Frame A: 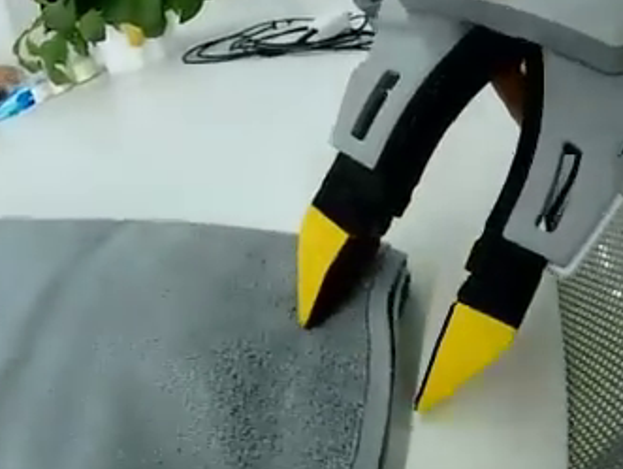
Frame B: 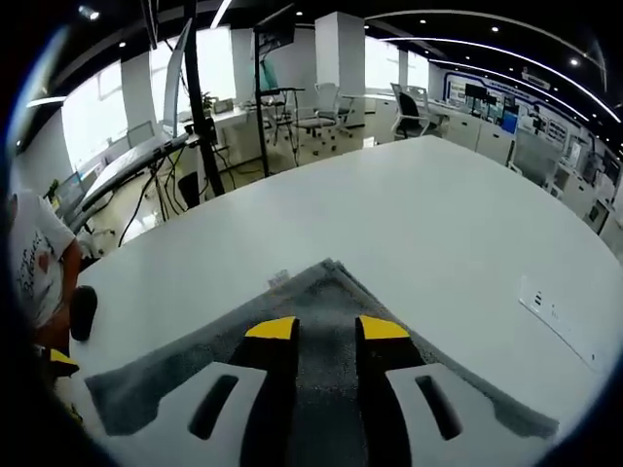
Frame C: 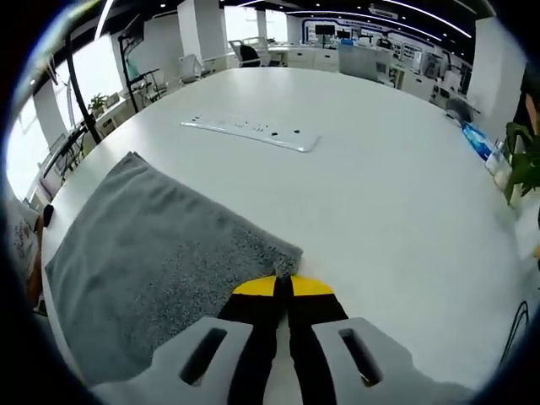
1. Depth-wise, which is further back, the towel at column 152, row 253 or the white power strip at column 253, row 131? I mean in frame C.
the white power strip
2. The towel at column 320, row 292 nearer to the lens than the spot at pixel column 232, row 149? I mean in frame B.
yep
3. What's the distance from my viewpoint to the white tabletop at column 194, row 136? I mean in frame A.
13 inches
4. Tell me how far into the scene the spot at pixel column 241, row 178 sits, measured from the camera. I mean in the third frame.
8 inches
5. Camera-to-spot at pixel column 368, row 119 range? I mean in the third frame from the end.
5 inches
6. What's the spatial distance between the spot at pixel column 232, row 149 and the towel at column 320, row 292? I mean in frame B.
113 inches
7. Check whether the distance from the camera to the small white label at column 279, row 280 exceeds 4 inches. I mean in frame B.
yep
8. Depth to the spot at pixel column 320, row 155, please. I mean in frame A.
11 inches
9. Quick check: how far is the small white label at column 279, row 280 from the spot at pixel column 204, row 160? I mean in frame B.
19 inches
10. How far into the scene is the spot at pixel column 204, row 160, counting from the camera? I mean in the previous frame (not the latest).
19 inches
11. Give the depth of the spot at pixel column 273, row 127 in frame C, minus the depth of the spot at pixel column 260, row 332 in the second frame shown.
7 inches
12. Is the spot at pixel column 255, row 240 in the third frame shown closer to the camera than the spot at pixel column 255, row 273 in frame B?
yep
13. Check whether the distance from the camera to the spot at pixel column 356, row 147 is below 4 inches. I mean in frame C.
nope
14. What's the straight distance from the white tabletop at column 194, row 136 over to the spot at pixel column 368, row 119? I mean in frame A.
9 inches
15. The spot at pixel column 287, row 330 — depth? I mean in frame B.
3 inches
